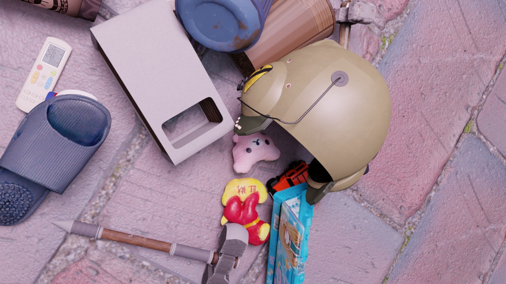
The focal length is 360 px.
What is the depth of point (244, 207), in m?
0.66
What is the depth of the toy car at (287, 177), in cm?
73.0
